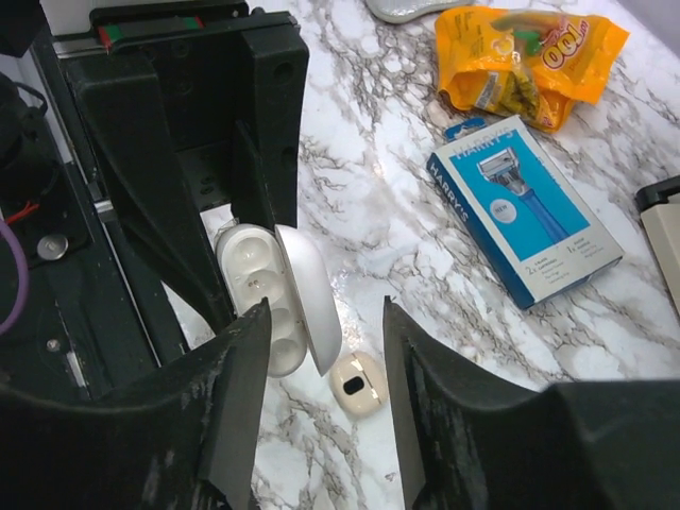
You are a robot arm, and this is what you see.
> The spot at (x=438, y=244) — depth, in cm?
44.2 cm
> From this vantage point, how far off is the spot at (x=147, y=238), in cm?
17.5 cm
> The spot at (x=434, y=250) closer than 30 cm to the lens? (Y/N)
N
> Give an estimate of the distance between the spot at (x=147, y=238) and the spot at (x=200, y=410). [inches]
4.7 in
